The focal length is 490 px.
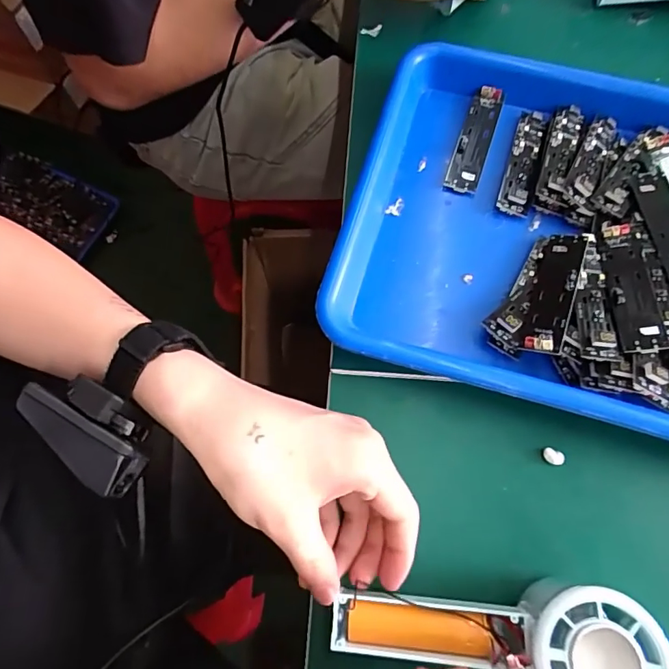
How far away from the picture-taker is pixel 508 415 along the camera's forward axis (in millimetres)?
308

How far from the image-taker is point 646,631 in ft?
0.714

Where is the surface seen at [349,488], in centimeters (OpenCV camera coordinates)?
(0.7, 7.5, 23.7)

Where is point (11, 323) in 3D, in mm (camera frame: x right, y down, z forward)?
(-190, -7, 287)

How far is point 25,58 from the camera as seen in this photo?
3.494 ft

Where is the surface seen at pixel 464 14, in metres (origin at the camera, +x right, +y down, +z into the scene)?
(0.114, -0.279, 0.425)

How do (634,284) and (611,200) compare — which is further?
(611,200)

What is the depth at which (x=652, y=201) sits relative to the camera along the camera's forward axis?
0.329m

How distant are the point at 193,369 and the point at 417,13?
360 millimetres

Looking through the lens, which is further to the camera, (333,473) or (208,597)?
(208,597)

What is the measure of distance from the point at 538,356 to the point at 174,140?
0.492 metres

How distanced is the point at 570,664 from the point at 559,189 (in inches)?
10.88

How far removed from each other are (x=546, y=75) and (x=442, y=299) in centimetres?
18.8

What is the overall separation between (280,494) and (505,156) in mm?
288

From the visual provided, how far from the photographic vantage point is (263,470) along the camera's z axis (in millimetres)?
228

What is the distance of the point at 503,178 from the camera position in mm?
353

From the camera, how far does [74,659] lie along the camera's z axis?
29.5 cm

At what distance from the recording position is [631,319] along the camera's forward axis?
29.1 centimetres

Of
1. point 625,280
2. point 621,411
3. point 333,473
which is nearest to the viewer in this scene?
point 333,473

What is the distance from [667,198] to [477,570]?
0.272 metres

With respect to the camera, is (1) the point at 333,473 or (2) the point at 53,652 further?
(2) the point at 53,652

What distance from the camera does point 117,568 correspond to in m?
0.323

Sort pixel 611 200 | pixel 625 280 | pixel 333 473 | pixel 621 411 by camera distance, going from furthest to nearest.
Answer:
pixel 611 200 → pixel 625 280 → pixel 621 411 → pixel 333 473
